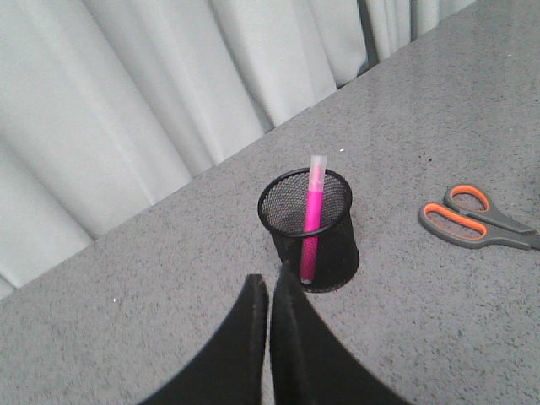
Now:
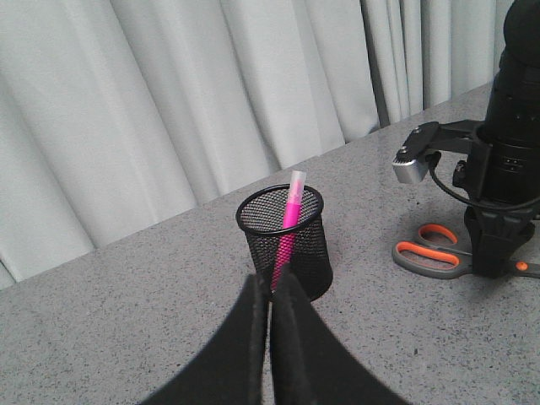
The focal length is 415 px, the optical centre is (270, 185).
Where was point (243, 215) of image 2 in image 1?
[265, 209]
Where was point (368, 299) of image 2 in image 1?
[400, 278]
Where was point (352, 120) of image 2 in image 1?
[342, 61]
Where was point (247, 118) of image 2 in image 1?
[236, 78]
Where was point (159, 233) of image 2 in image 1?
[159, 216]
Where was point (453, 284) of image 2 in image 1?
[484, 254]
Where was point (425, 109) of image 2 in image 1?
[414, 39]
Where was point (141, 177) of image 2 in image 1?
[131, 162]
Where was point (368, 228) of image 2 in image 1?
[383, 193]
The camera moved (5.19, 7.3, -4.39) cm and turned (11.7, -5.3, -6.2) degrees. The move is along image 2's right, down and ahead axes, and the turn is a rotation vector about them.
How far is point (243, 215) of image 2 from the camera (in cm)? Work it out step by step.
Match in image 1: (265, 209)
Lens distortion: small
Without the rotation = (265, 209) rotated by (-11.7, 5.3, 6.2) degrees = (297, 298)
Disparity in y = 298 - 215 = 83 px
Pixels from centre = 298 - 185 = 113 px
Depth = (focal length * move down - pixels from centre * move ahead) / disparity = (415 * 7.3 - 113 * (-4.39)) / 83 = (3029.5 - (-496.07)) / 83 = 3525.57 / 83 = 42.5 cm
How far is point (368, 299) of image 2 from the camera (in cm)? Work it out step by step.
Match in image 1: (400, 278)
Lens distortion: small
Without the rotation = (400, 278) rotated by (-11.7, 5.3, 6.2) degrees = (438, 395)
Disparity in y = 395 - 299 = 96 px
Pixels from centre = 395 - 185 = 210 px
Depth = (focal length * move down - pixels from centre * move ahead) / disparity = (415 * 7.3 - 210 * (-4.39)) / 96 = (3029.5 - (-921.9)) / 96 = 3951.4 / 96 = 41.2 cm
